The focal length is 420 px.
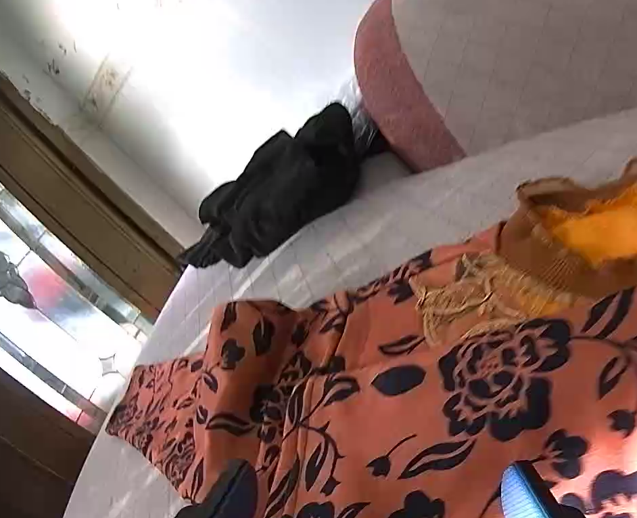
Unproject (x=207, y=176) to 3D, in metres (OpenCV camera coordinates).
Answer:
(-0.313, -0.240, 1.138)

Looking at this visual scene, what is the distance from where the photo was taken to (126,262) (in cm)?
114.4

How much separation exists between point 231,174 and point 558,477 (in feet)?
3.57

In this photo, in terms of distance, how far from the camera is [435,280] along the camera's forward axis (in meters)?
0.24

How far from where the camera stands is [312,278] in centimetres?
38.6

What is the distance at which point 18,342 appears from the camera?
2.858 feet

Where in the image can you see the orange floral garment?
(538, 416)

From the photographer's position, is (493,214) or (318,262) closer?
(493,214)

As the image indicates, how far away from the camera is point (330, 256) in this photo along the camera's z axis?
1.298 ft

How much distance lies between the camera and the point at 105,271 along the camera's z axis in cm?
109.3

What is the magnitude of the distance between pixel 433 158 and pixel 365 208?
0.369 feet

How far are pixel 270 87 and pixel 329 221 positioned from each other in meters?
0.54

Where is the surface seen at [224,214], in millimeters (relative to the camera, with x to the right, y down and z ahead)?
(-128, -63, 562)

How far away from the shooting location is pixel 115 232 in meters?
1.14

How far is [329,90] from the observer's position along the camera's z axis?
0.82m

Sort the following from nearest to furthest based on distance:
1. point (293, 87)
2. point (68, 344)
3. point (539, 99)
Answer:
point (539, 99) < point (293, 87) < point (68, 344)

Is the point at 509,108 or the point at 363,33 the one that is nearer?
the point at 509,108

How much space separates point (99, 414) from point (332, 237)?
909 mm
